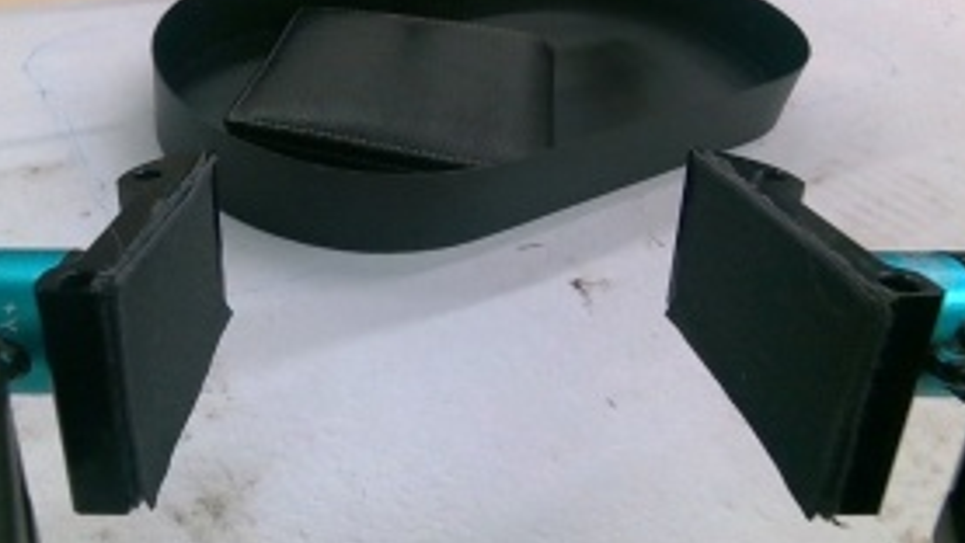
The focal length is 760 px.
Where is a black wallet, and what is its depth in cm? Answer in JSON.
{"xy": [402, 88], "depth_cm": 28.6}
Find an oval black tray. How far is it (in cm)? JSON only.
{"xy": [465, 210], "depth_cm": 23.4}
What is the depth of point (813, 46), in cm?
41.2
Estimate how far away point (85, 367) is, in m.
0.07
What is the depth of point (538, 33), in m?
0.38
